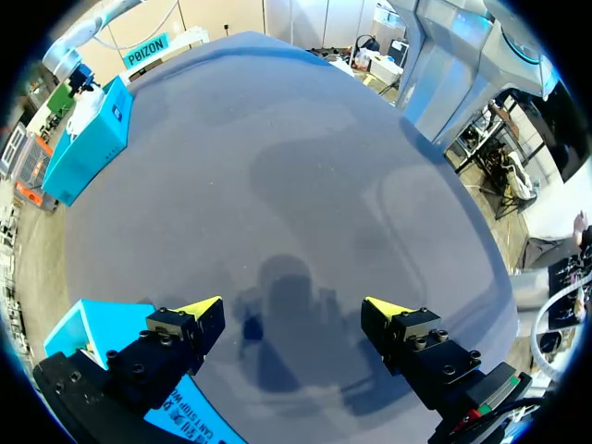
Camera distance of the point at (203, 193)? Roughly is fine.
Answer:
29 cm
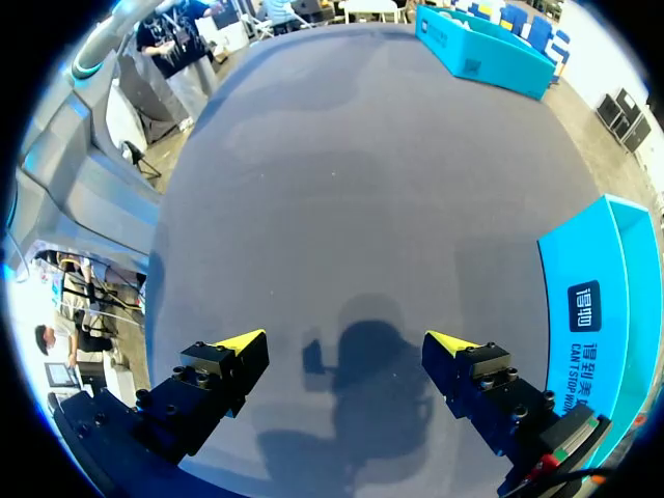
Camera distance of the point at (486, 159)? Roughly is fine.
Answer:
26 cm
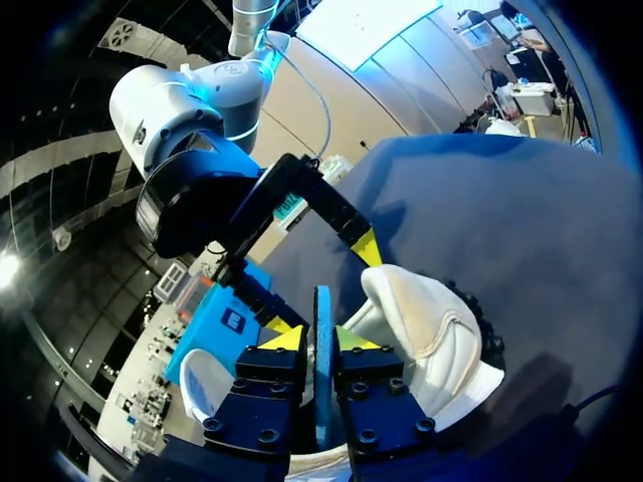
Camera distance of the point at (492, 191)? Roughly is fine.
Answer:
19 cm
